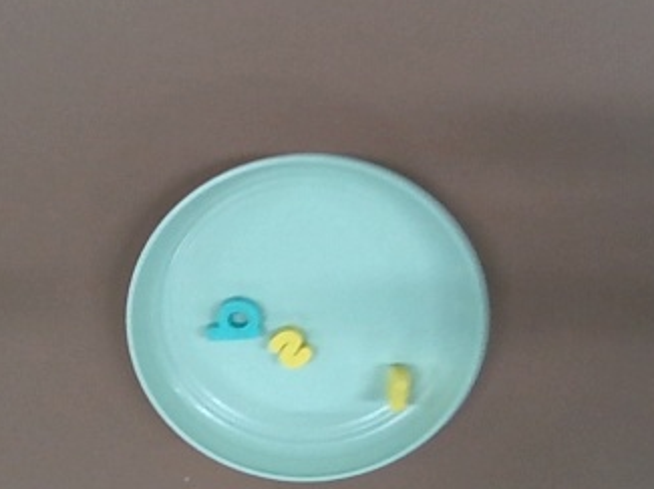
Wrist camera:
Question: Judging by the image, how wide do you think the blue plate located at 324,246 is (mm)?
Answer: 199

